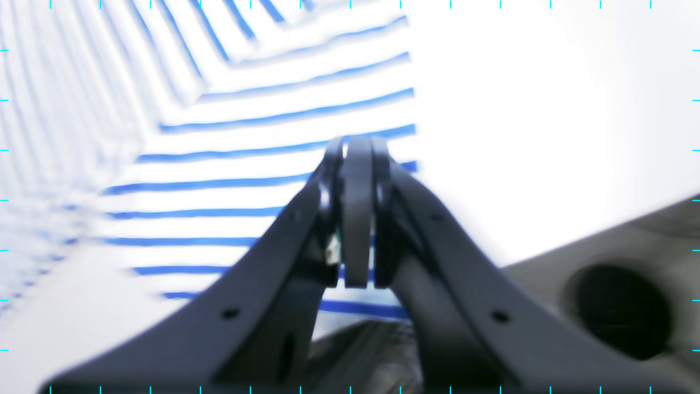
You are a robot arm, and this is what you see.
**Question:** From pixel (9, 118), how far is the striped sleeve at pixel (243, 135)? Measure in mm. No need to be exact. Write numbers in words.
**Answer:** One hundred eighty-five millimetres.

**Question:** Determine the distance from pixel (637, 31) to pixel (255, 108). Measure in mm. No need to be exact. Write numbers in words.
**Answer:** One hundred ninety millimetres.

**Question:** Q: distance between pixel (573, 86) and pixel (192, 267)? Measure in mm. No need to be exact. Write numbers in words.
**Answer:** Two hundred twenty millimetres.

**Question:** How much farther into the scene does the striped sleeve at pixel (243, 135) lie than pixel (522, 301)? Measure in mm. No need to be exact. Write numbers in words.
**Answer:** One hundred thirty-five millimetres.

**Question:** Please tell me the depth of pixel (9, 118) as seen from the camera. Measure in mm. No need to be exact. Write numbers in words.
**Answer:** Two hundred forty-four millimetres.

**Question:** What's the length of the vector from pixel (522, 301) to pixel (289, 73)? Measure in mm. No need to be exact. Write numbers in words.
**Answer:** One hundred sixty-eight millimetres.

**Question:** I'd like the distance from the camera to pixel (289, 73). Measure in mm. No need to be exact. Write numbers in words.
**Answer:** One hundred ninety millimetres.

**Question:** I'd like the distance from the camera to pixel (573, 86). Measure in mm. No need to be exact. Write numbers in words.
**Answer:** One hundred fifty-three millimetres.

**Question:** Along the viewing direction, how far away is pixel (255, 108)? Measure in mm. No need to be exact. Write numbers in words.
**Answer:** One hundred ninety-four millimetres.

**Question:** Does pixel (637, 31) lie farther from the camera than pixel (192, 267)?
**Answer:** No.

